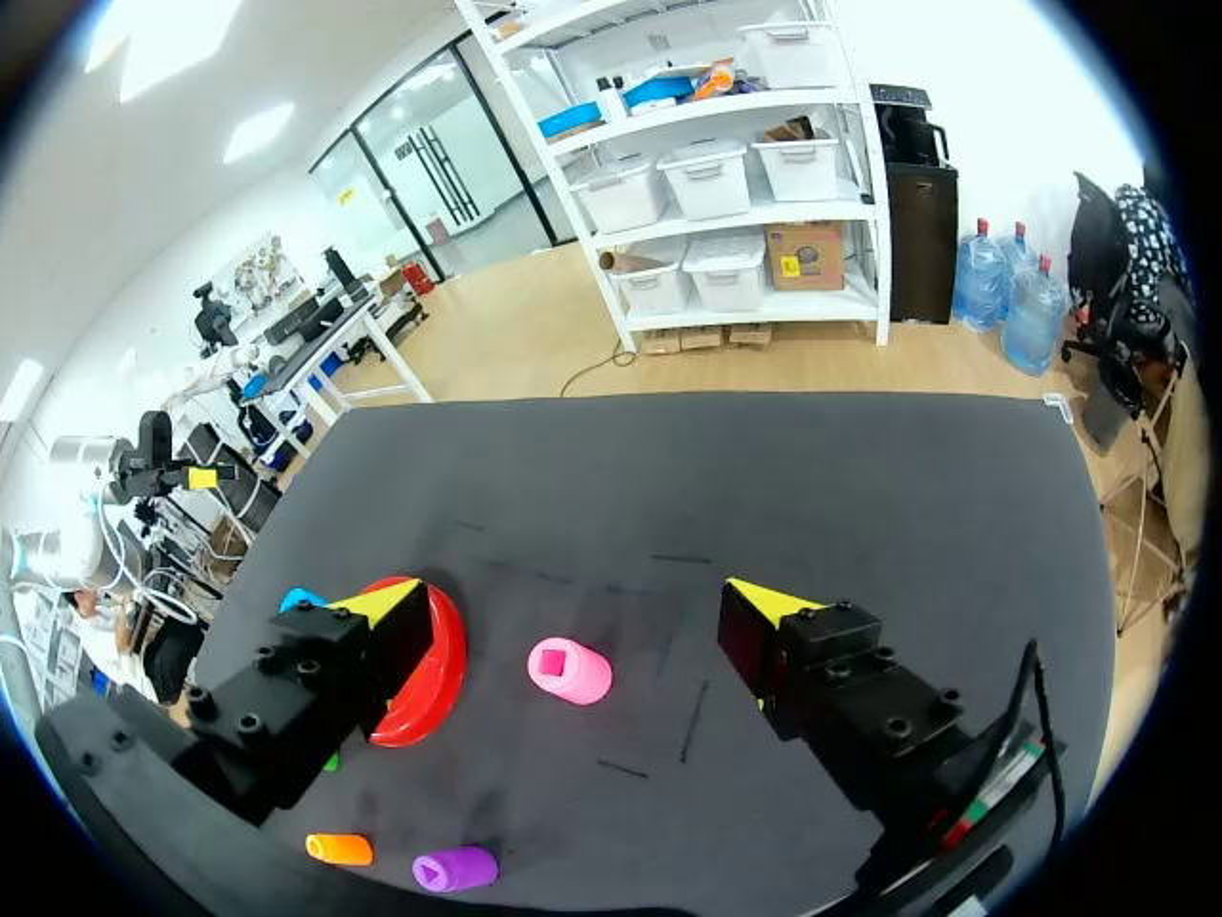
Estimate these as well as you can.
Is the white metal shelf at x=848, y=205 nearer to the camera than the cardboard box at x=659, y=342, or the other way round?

The white metal shelf.

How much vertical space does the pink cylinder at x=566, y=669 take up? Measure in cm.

Around 5.4 centimetres.

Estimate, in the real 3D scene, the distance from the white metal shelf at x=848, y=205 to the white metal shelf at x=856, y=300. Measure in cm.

Around 40.3 centimetres.

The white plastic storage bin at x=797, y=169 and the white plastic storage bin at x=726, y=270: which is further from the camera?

The white plastic storage bin at x=726, y=270.

